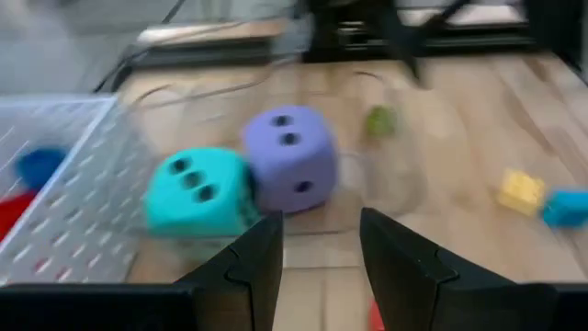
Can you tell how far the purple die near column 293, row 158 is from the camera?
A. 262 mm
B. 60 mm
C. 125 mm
A. 262 mm
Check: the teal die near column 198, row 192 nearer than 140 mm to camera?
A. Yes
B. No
B. No
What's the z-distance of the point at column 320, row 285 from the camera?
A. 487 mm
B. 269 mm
B. 269 mm
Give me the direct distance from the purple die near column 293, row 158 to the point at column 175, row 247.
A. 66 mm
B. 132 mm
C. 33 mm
B. 132 mm
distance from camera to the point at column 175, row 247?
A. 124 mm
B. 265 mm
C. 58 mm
B. 265 mm
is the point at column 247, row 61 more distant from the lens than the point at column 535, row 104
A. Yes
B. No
A. Yes
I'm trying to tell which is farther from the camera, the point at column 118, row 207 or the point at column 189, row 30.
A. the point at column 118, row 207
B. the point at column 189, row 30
B. the point at column 189, row 30
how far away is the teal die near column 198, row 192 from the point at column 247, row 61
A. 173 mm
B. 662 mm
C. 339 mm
C. 339 mm
